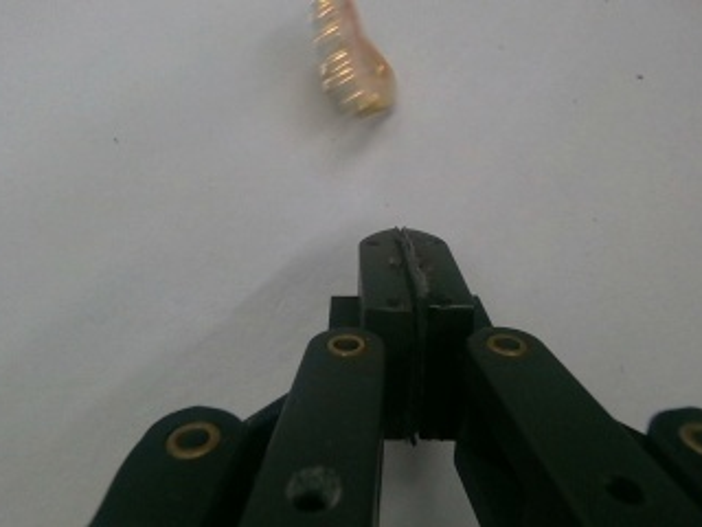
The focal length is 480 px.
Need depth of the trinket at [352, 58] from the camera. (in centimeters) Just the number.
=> 12.6
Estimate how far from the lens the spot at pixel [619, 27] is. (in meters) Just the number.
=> 0.155
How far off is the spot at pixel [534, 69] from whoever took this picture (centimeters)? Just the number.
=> 14.4
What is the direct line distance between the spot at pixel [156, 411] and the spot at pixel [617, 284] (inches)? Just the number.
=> 4.4
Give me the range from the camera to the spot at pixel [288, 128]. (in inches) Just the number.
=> 5.0
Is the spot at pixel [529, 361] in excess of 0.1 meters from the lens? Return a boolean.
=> False
